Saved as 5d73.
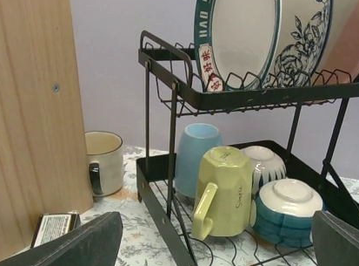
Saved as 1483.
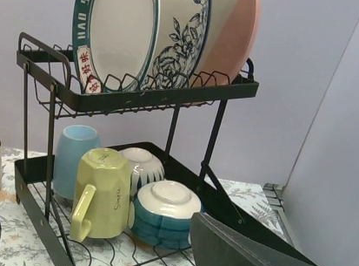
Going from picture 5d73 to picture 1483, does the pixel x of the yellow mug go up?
No

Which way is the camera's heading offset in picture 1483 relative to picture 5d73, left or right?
Right

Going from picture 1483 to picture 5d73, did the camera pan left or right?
Left

